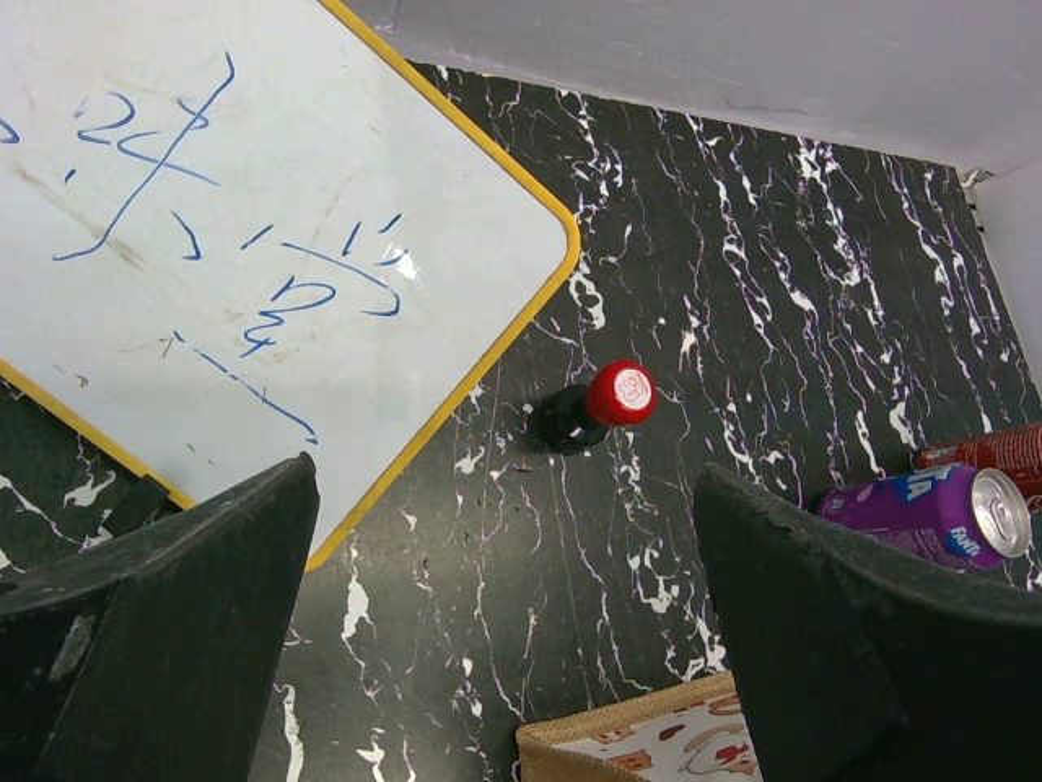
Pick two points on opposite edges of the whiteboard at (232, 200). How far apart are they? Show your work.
Actual size ≈ 20.9 cm
Opposite edges: (53, 411), (373, 35)
Apparent size = √((373 - 53)² + (411 - 35)²) = 494 px
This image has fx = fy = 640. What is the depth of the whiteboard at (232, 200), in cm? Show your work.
Distance = focal length · actual size / apparent size = 640 · 20.9 / 494 = 27.1 cm
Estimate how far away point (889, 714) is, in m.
0.068
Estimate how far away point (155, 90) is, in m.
0.257
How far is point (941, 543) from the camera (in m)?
0.384
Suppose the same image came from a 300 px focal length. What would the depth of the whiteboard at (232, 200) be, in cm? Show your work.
Distance = focal length · actual size / apparent size = 300 · 20.9 / 494 = 12.7 cm
